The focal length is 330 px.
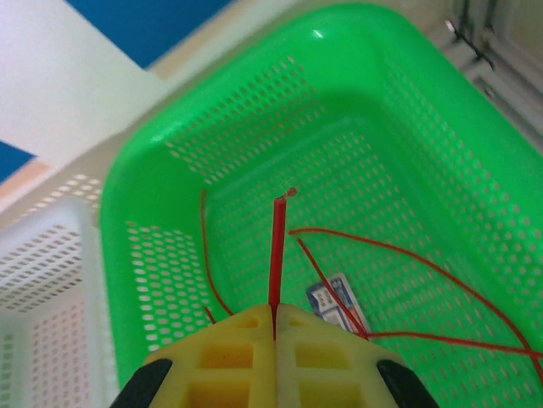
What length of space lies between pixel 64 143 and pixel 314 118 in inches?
8.59

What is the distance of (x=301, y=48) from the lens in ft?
0.813

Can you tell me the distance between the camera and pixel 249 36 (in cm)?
26.3

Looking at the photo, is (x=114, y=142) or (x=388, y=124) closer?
(x=388, y=124)

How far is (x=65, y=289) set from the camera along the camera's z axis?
373 mm

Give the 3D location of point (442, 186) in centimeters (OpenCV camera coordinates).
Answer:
(12.2, -1.2, 23.4)

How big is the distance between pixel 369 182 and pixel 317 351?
22.4 centimetres

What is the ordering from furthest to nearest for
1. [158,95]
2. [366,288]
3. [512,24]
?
[512,24]
[158,95]
[366,288]

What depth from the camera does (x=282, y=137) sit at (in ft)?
1.027

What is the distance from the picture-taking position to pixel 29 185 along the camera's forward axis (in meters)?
0.307

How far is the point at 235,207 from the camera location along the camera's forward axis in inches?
12.79

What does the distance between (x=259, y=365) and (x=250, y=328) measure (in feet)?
0.049

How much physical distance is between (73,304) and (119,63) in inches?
10.98

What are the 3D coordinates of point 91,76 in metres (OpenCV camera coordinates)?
(-0.132, -0.093, 0.243)

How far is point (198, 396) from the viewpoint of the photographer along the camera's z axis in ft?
0.198

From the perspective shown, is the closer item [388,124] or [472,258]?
[472,258]

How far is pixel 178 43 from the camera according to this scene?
0.812 ft

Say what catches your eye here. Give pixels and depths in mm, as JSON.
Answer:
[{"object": "green basket", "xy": [441, 153], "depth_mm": 214}, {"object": "small white-and-blue tag", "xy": [333, 297], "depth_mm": 260}]
